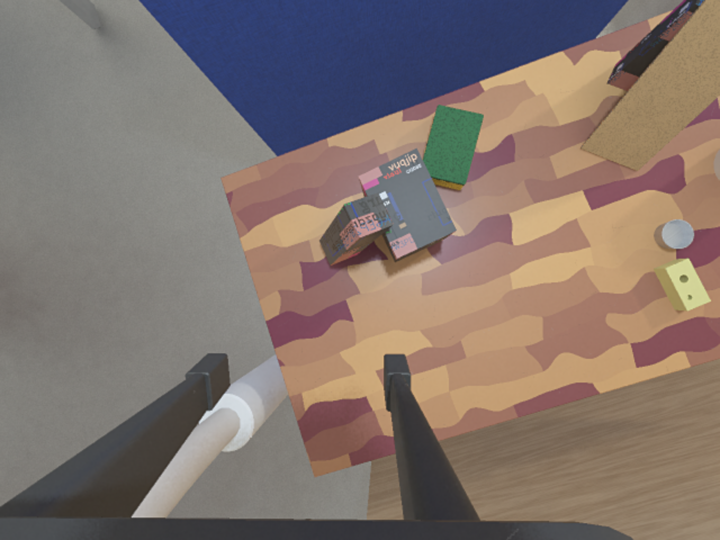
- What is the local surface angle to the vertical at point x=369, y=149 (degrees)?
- 90°
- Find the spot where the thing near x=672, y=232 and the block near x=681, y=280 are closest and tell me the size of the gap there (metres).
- 0.015 m
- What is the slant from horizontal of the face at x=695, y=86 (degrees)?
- 53°
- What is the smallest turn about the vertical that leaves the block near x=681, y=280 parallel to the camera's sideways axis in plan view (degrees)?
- 66°
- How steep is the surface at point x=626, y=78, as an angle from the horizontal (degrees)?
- 90°
